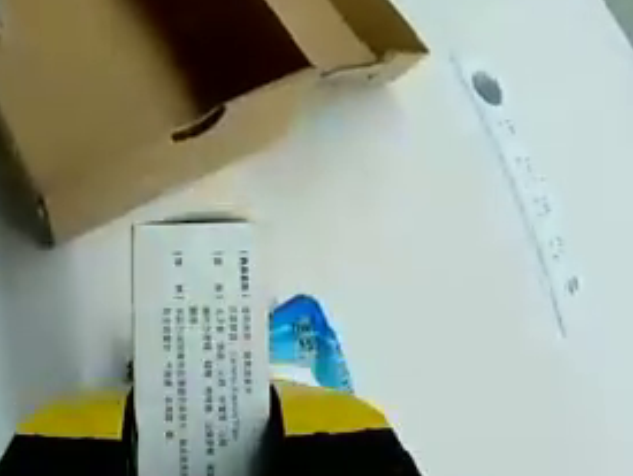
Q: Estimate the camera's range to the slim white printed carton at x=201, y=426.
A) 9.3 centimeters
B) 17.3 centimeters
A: A
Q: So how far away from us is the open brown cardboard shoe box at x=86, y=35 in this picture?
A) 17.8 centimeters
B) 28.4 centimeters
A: B
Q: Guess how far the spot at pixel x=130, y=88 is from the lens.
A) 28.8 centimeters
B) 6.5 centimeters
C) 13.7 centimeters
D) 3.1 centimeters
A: A
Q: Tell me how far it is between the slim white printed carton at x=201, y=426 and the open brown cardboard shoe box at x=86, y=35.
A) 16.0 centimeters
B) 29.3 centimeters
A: B
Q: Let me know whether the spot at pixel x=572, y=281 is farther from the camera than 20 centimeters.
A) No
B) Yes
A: B
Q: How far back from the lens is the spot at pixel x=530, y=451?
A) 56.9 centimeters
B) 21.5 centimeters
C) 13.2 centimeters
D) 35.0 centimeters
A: D
